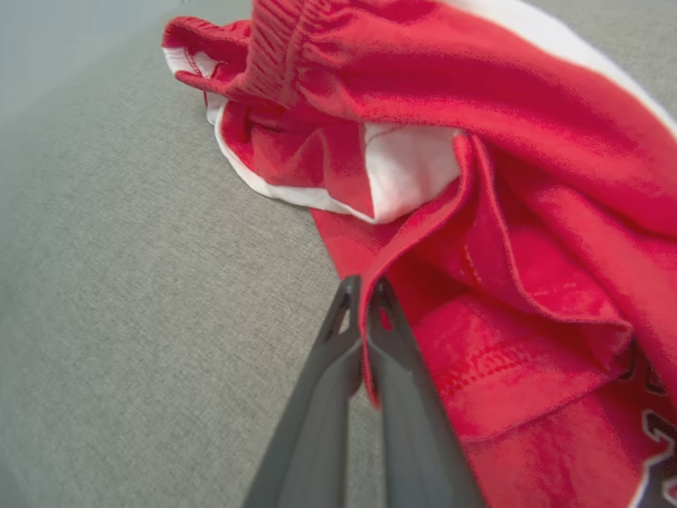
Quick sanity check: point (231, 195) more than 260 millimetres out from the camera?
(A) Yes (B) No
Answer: (B)
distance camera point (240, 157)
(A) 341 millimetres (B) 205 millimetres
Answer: (B)
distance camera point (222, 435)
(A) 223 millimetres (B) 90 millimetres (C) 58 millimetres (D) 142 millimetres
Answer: (D)
